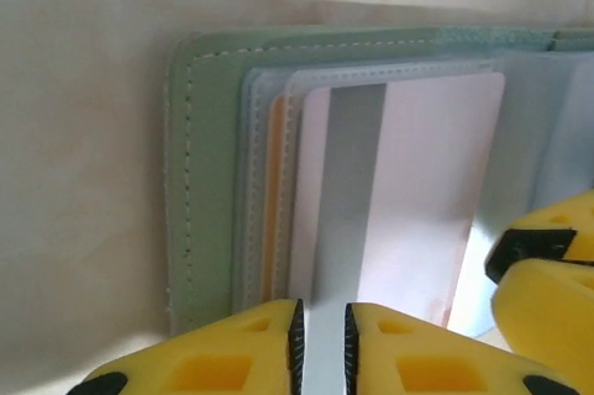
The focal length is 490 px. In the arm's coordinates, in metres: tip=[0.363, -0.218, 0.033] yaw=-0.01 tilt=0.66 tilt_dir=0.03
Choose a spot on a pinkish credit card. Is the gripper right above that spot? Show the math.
Pinkish credit card: at (416, 193)
Going straight down, the gripper lands at: (313, 312)
Offset right in the image ≈ 0.028 m
Offset up in the image ≈ 0.017 m
Image right, in the arm's axes = (cos(yaw), sin(yaw)) = (cos(-0.01), sin(-0.01)) = (1.000, -0.010)
Image up, in the arm's axes = (-sin(yaw), cos(yaw)) = (0.010, 1.000)
Move = offset right × image right + offset up × image up = 0.028 × (1.000, -0.010) + 0.017 × (0.010, 1.000) = (0.028, 0.017) m
Target = tip + move = (0.363, -0.218) + (0.028, 0.017) = (0.391, -0.201) m
Length of the move = √(0.028² + 0.017²) = 0.033 m
Lined up (within 0.02 m)? 0.033 ≥ 0.02, so no
